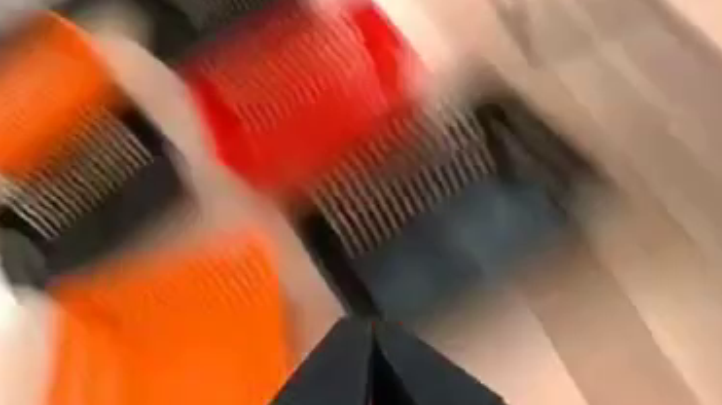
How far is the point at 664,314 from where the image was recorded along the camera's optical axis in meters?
0.342

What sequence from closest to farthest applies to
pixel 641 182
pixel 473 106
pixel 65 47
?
pixel 641 182 < pixel 473 106 < pixel 65 47

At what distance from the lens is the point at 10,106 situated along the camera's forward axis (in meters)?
0.536

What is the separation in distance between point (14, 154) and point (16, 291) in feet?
0.420

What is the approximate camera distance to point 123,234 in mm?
487

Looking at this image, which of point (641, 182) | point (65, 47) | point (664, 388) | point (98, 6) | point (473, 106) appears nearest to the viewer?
point (664, 388)

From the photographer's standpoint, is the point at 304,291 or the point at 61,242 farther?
the point at 61,242

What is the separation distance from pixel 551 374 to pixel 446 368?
0.934 feet

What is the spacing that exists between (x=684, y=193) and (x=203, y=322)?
1.007ft

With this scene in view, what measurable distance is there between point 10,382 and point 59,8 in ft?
1.336

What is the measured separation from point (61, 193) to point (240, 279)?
0.700ft

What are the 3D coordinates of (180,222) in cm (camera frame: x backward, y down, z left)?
(-47.7, 1.6, 14.0)

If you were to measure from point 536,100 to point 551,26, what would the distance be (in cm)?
6.7

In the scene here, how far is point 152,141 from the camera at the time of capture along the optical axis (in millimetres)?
531

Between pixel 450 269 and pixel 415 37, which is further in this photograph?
pixel 415 37

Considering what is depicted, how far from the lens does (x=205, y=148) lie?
0.509 metres

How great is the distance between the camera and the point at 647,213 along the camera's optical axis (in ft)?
1.227

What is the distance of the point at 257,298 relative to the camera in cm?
41.6

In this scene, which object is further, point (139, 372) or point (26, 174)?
point (26, 174)

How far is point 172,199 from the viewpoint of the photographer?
491 mm

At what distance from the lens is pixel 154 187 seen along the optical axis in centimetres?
50.2

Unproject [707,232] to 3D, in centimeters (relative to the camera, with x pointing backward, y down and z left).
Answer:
(-35.8, 1.7, -18.8)

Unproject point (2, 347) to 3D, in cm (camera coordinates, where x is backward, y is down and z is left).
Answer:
(-46.4, 11.3, 28.0)
